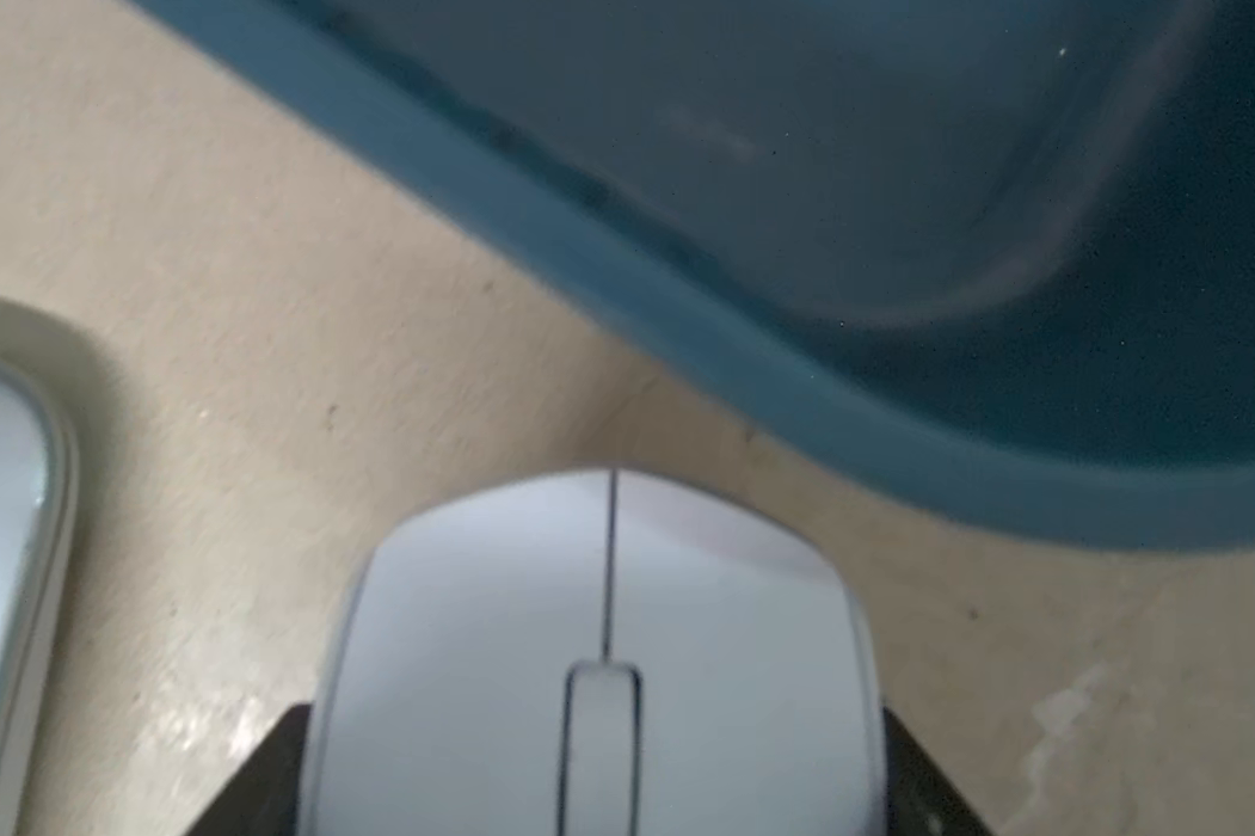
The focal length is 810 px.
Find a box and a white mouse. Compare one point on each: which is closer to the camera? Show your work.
Box: pixel (699, 323), depth ≈ 5.9 cm
White mouse: pixel (600, 585), depth ≈ 8.0 cm
Comparison: 5.9 < 8.0
Closer to the camera: box
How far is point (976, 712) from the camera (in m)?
0.118
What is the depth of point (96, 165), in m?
0.130
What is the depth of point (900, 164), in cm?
12.3
